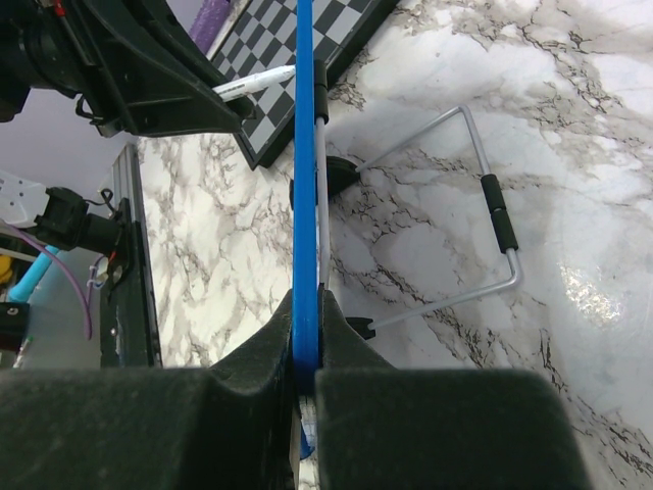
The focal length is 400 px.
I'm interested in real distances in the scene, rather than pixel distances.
Query: I want to know how far the point at (562, 160) is from the point at (290, 21). Answer in a sentence.
Result: The distance from the point at (562, 160) to the point at (290, 21) is 0.392 m.
Query: I need to know which is nearer the camera, the point at (290, 21) or the point at (562, 160). Answer in a sentence.
Result: When the point at (290, 21) and the point at (562, 160) are compared by distance to the camera, the closer is the point at (562, 160).
Query: Depth of the point at (633, 66) from the viewer? Answer in a sentence.
Result: Looking through the camera, the point at (633, 66) is about 0.232 m away.
Query: What's the straight distance from the point at (394, 113) over to the point at (259, 78)? Answer in a sentence.
Result: Taking depth into account, the point at (394, 113) and the point at (259, 78) are 0.153 m apart.
Query: i need the depth for the point at (394, 113)
Tell me briefly.
Result: The point at (394, 113) sits 0.352 m from the camera.
Query: How far off is the point at (558, 54) from whoever took this picture? Tell me briefly.
Result: The camera depth at the point at (558, 54) is 0.265 m.
